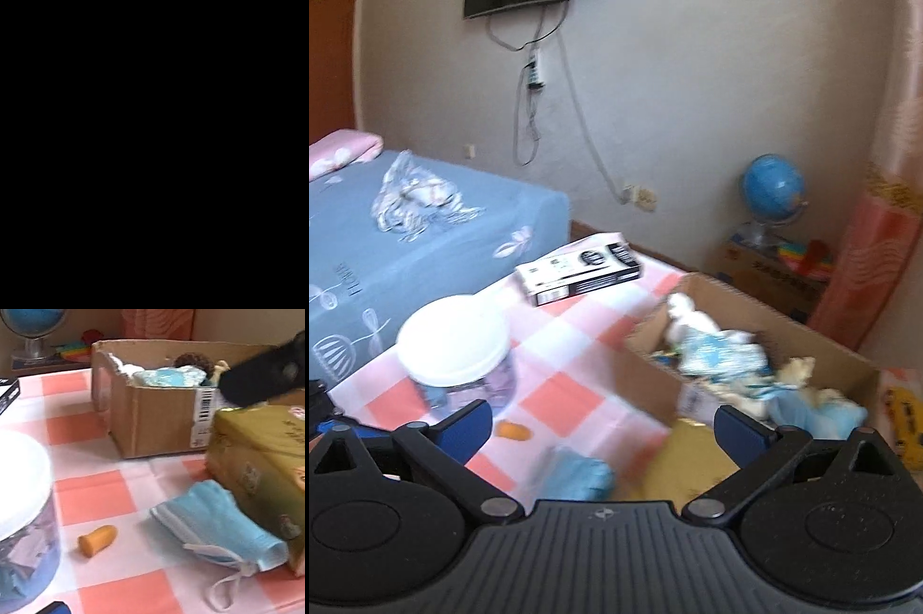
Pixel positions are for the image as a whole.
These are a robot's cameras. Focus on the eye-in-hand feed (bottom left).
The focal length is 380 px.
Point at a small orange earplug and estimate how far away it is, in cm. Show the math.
Location: (97, 540)
Edges: (77, 550), (118, 532)
Apparent size = sqrt((118 - 77)^2 + (550 - 532)^2) = 45 px
Actual size: about 2.9 cm
Depth = focal length * actual size / apparent size = 380 * 2.9 / 45 = 24.5 cm
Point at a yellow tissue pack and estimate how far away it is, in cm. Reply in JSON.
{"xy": [300, 479], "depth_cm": 22.6}
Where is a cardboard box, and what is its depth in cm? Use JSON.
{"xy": [168, 424], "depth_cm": 30.6}
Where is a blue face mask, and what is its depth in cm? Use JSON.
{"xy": [219, 525], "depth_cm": 23.0}
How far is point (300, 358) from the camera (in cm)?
12.1
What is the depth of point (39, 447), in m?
0.205
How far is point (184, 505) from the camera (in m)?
0.248
